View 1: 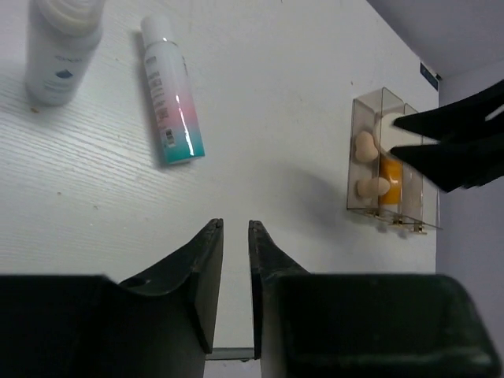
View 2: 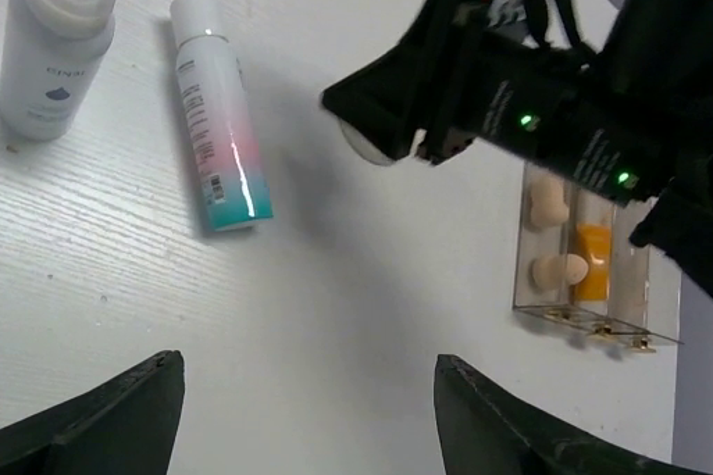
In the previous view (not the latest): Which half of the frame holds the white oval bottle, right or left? left
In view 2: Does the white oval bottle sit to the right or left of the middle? left
